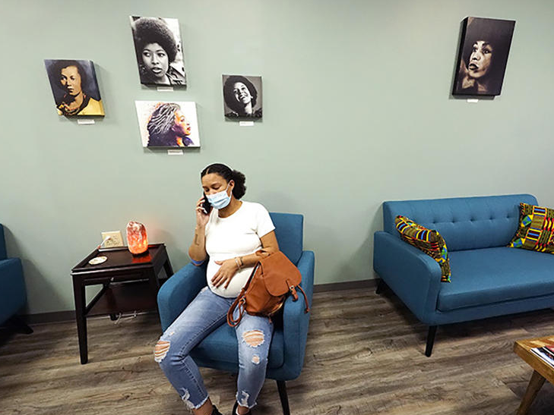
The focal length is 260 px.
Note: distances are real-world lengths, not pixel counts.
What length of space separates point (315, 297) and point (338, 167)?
3.79 feet

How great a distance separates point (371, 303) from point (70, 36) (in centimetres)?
281

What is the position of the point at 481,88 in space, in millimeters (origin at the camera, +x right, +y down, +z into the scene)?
(1624, -939, 1979)

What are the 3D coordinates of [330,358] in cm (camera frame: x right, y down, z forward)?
(36, 97, 165)

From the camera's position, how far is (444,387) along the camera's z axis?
1412mm

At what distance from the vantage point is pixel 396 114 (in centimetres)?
203

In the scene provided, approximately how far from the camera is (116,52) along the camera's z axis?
1755 millimetres

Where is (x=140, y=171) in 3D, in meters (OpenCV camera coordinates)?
(-0.95, -0.26, 1.95)

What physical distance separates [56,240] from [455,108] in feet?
10.5

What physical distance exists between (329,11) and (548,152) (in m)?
2.29

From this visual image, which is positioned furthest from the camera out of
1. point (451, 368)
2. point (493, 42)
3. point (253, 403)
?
point (493, 42)

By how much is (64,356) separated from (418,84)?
10.3ft

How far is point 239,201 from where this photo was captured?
155 centimetres

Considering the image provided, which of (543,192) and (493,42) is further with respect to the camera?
(543,192)

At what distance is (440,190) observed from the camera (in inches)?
87.7

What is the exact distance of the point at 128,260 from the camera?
1.74 m

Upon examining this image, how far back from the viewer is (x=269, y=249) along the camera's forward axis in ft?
4.82

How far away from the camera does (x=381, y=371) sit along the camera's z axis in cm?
154

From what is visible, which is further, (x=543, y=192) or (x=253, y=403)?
(x=543, y=192)

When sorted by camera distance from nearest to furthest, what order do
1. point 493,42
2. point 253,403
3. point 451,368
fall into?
point 253,403
point 451,368
point 493,42

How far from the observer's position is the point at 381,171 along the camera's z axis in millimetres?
2138

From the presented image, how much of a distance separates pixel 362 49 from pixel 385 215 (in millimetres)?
1280
